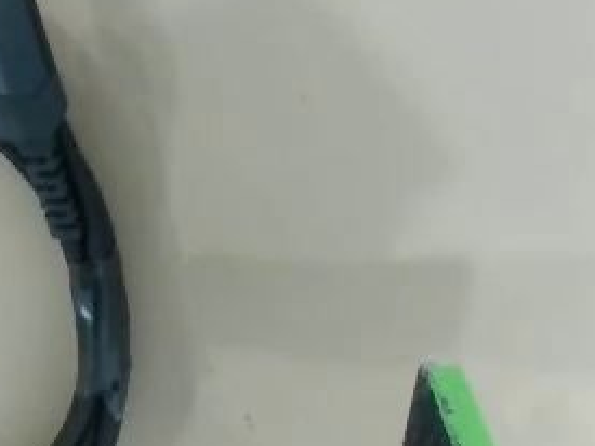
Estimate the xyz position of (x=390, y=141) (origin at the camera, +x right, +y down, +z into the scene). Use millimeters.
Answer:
(22, -19, 182)

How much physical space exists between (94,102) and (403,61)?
7.1 cm

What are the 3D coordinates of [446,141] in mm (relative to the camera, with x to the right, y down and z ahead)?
(36, -19, 184)

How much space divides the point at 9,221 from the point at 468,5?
0.390ft

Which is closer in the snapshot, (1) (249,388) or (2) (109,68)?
(2) (109,68)

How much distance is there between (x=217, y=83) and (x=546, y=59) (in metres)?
0.079

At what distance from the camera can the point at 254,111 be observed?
176 mm

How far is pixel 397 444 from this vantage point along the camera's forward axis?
210mm

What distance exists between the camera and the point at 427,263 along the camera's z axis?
0.193 meters

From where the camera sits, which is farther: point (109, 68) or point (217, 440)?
point (217, 440)

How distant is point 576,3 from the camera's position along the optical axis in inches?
6.97

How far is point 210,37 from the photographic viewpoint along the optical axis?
16.9 cm

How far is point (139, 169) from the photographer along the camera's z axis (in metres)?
0.177

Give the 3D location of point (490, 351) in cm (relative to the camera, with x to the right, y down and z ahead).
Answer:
(5.1, 3.5, 20.4)

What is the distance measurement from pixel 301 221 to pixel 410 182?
27 millimetres

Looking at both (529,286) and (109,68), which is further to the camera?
(529,286)

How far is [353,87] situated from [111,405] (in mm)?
93

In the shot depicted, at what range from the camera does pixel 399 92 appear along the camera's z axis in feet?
0.586

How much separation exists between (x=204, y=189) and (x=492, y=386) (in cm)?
9.5

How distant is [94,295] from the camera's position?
0.556ft

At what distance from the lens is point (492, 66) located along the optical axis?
179mm
